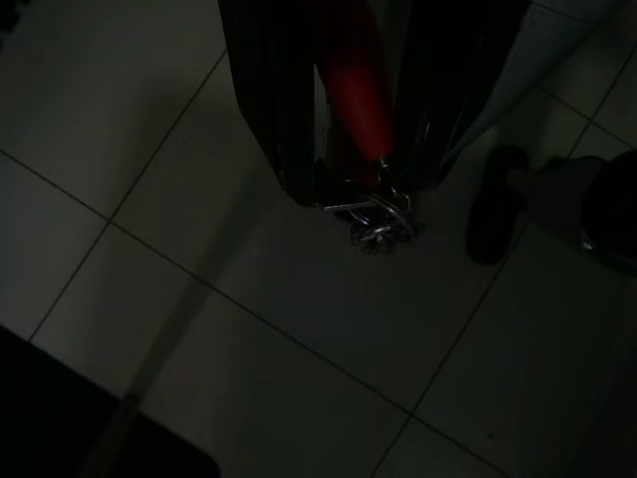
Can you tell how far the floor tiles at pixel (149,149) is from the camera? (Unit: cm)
Looks like 69.3 centimetres.
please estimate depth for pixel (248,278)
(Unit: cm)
It's 68.2 centimetres away.
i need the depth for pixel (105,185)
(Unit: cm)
Maybe 69.3 centimetres.
